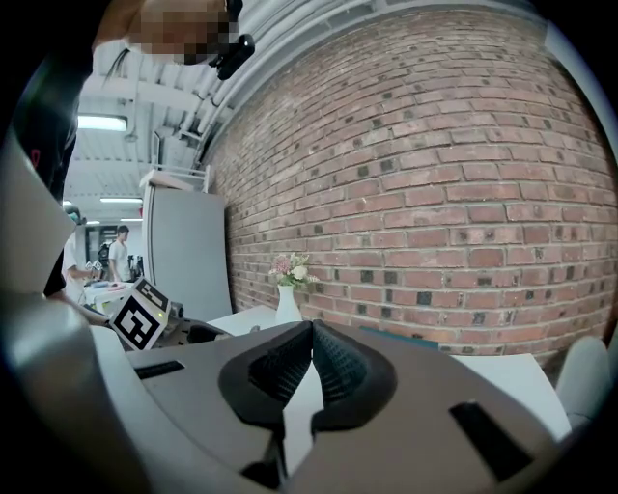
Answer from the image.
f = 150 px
Relative to the camera, the spot at (326, 356) sits at a depth of 8.3 cm.
The real-world distance between the spot at (416, 308) and the spot at (326, 356) is approximately 45.0 cm.
The distance between the lens and the spot at (263, 222) is 81.5 cm.
The depth of the spot at (290, 253) is 68.9 cm.
The spot at (439, 237) is at a depth of 33.7 cm.
The real-world distance between the spot at (439, 237) and the spot at (263, 222) is approximately 80.9 cm.
